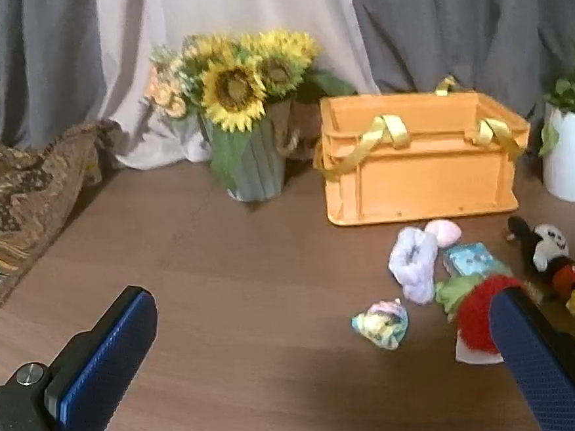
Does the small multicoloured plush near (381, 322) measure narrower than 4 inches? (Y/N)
Y
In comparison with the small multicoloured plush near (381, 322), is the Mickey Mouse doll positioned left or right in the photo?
Right
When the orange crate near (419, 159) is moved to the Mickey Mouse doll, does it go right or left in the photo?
Right
